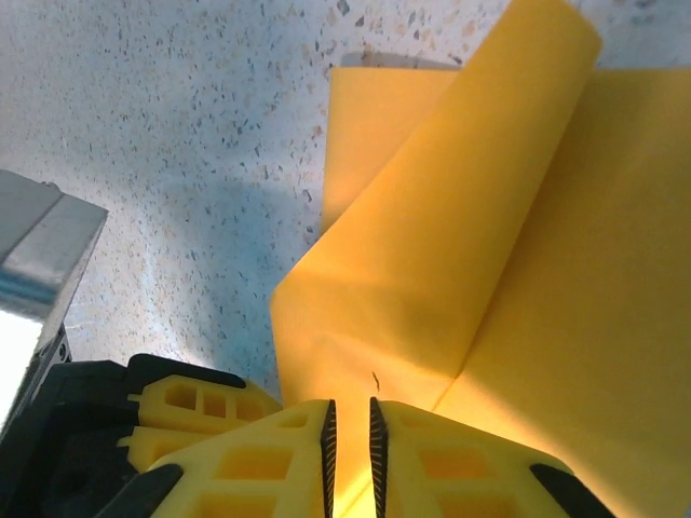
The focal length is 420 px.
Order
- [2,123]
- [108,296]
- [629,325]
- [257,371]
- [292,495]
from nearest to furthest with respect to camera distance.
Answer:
[292,495] < [629,325] < [257,371] < [108,296] < [2,123]

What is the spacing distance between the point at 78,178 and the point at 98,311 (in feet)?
0.320

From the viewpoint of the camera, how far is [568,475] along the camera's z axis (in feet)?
0.197

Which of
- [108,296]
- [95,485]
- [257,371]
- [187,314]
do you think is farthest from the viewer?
[108,296]

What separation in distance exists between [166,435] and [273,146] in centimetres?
9.3

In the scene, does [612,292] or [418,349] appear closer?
[612,292]

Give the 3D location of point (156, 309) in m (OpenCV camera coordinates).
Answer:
(-0.106, 0.026, 0.234)

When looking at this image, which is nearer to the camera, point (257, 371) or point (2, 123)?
point (257, 371)

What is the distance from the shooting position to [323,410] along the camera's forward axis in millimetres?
83

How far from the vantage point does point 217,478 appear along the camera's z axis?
61mm

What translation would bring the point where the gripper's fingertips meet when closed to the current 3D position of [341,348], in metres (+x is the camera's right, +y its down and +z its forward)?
(-0.003, -0.010, 0.032)

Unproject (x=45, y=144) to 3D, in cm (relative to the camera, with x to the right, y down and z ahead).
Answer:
(-24.6, -9.7, 34.1)

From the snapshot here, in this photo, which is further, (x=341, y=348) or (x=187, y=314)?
(x=187, y=314)

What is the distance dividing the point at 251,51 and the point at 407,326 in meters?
0.103

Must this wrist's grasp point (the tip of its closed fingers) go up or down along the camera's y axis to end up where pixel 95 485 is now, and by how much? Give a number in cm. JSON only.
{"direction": "down", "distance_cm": 2.0}

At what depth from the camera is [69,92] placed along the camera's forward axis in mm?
277

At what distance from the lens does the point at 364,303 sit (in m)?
0.114

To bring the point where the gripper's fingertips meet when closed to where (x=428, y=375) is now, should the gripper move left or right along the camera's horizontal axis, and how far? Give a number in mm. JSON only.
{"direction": "right", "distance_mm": 20}

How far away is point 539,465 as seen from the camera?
0.062 meters

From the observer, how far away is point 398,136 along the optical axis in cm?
10.4

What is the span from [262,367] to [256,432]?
0.095 metres

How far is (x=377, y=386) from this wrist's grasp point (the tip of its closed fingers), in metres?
0.029

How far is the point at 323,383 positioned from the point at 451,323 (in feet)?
0.173

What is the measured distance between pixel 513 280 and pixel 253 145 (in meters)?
0.099

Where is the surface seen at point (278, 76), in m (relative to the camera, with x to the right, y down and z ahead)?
(-0.022, -0.059, 0.132)

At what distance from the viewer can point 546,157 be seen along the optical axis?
0.262 feet

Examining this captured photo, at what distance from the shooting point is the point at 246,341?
0.565 ft
